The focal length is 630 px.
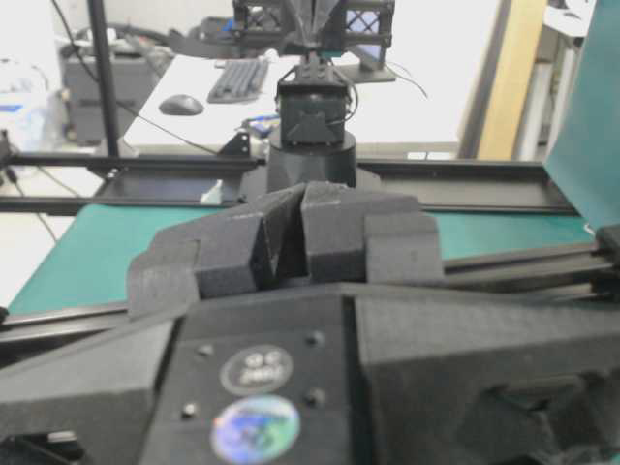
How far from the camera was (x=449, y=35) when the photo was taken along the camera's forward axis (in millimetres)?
1343

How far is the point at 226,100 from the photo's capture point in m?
1.172

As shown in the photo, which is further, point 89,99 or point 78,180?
point 89,99

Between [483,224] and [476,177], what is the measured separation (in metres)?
0.143

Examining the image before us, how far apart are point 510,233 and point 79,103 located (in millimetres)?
2148

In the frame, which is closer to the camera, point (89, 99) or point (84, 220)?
point (84, 220)

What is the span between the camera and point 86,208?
0.718 metres

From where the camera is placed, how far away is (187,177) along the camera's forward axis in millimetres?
832

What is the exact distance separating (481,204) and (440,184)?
0.071m

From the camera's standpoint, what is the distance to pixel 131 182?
0.804 m

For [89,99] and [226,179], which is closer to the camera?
[226,179]

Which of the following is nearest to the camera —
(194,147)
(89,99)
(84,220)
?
(84,220)

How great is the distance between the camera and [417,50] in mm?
1406

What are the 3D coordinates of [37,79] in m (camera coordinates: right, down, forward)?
(-1.032, -0.620, 2.415)

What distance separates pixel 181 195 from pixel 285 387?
28.59 inches

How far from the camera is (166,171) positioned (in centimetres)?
83.8

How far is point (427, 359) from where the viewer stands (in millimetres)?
91

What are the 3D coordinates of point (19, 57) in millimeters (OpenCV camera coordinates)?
(-1073, -688, 2357)

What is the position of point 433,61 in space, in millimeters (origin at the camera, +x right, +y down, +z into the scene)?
(280, -395, 1384)

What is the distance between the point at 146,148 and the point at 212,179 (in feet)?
0.671

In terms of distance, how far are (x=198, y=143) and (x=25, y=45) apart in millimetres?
1720

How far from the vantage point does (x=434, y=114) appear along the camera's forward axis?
1.288 metres

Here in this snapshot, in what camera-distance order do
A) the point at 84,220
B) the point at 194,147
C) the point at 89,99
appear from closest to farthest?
1. the point at 84,220
2. the point at 194,147
3. the point at 89,99
